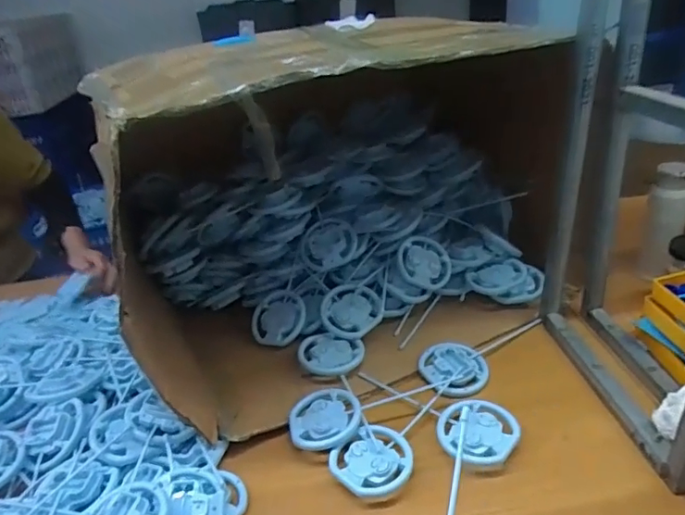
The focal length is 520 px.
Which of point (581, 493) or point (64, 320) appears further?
point (64, 320)

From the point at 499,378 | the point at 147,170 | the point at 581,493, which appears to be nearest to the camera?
the point at 581,493

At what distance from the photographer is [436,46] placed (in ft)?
2.14

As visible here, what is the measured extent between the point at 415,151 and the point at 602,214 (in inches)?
14.97

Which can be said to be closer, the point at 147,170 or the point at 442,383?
the point at 442,383

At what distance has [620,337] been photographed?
79.2cm

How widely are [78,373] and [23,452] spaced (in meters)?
0.13

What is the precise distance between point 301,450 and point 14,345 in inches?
23.46

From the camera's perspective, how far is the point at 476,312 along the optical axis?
92.8 centimetres

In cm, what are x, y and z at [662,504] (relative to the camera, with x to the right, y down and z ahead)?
(35.4, 27.3, 57.2)

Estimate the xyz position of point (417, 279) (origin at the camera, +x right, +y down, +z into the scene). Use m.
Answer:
(0.129, 0.038, 0.896)

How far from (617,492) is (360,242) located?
0.53 m

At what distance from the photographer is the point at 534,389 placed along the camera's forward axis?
2.423 ft

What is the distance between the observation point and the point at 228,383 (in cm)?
80.8

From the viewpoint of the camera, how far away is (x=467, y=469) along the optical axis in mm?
623

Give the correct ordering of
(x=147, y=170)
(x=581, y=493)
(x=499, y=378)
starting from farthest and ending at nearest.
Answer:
(x=147, y=170) > (x=499, y=378) > (x=581, y=493)

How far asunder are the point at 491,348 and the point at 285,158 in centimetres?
55.6

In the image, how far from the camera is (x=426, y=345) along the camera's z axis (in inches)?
33.46

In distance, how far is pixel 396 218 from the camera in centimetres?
91.0

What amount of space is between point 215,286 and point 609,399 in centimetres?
69.8

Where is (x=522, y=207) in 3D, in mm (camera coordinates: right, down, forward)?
(337, -93, 967)

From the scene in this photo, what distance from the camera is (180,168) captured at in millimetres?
1027
